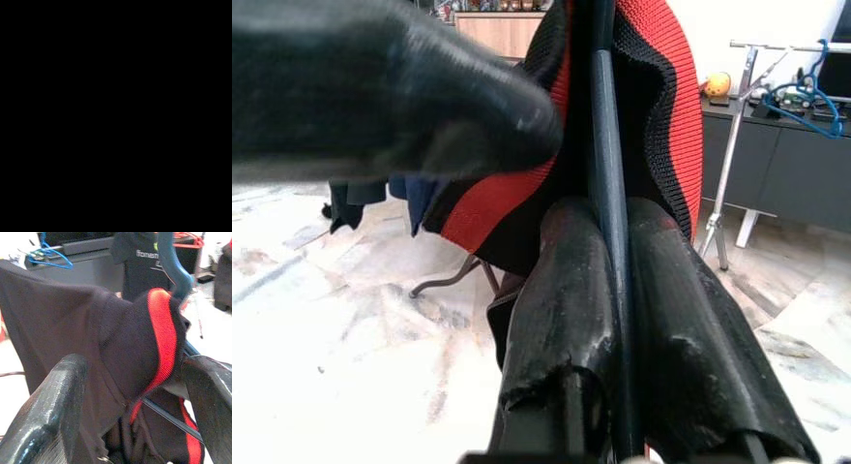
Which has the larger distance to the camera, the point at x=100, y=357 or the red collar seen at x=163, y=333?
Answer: the point at x=100, y=357
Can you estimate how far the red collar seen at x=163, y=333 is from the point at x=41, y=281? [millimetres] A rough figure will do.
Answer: 98 mm
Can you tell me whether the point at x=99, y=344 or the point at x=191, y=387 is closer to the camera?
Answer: the point at x=191, y=387
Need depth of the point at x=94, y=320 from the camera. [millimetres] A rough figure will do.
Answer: 113 mm
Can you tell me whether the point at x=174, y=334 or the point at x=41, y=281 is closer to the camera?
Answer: the point at x=174, y=334
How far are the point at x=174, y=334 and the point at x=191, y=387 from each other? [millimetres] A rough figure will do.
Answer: 26 mm
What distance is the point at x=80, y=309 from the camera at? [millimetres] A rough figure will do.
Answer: 121 mm
